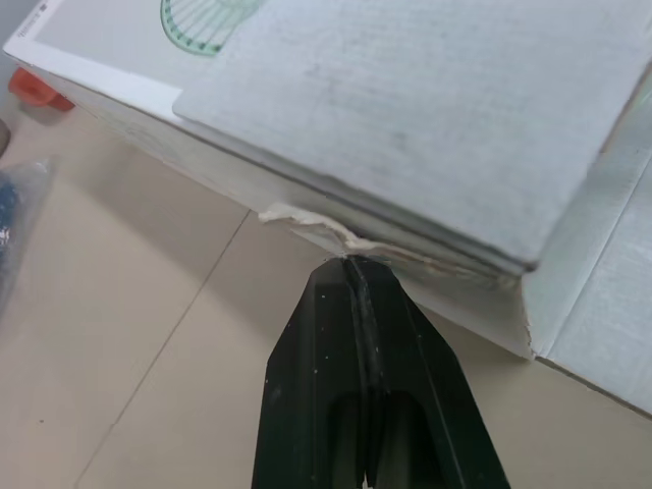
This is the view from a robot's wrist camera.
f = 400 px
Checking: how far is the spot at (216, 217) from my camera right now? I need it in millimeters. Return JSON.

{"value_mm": 210}

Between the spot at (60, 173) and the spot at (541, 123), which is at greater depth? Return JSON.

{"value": "spot at (60, 173)"}

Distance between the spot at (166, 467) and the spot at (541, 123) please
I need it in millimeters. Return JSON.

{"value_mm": 176}

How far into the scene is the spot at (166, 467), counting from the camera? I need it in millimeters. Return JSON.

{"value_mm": 161}

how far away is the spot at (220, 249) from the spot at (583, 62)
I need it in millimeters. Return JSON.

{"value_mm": 168}

